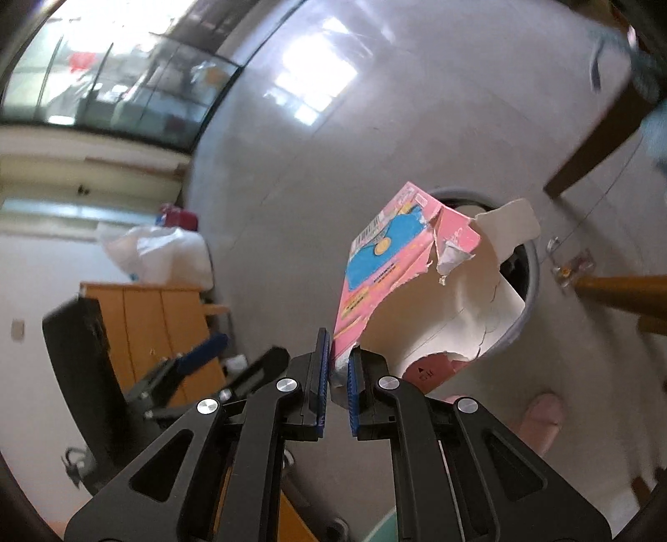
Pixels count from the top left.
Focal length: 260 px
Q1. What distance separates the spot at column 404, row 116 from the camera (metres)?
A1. 0.595

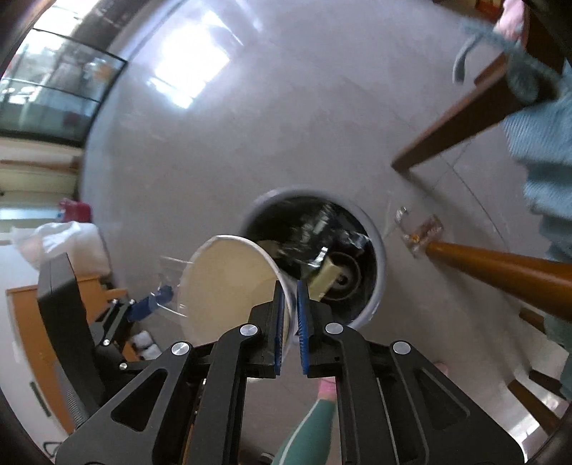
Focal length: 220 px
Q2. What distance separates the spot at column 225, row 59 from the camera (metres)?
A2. 0.604

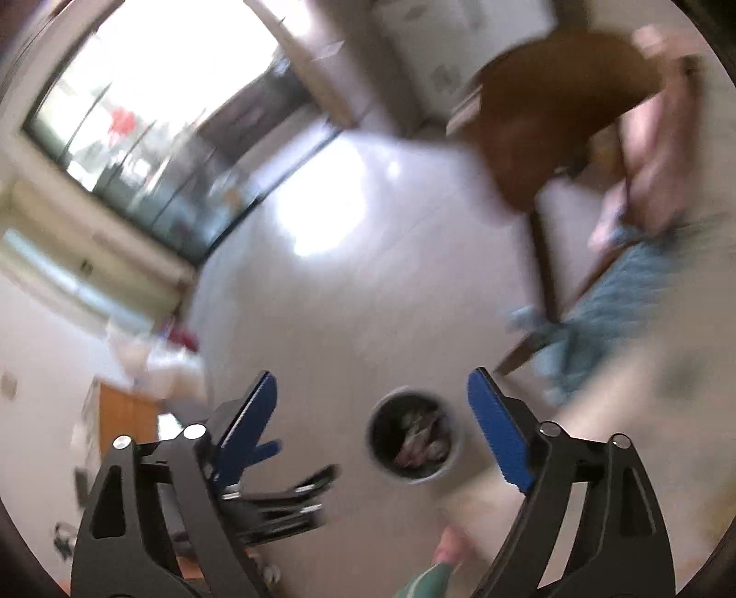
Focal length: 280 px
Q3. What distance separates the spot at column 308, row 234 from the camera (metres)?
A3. 1.508

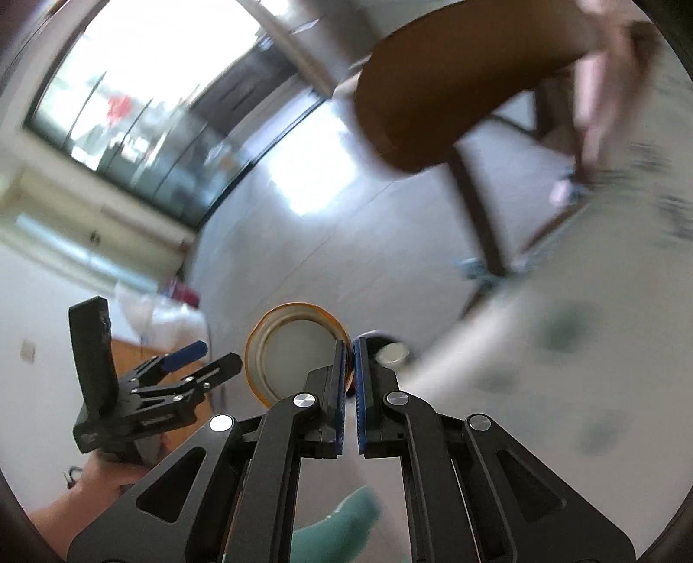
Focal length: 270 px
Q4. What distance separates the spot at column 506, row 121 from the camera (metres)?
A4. 0.903

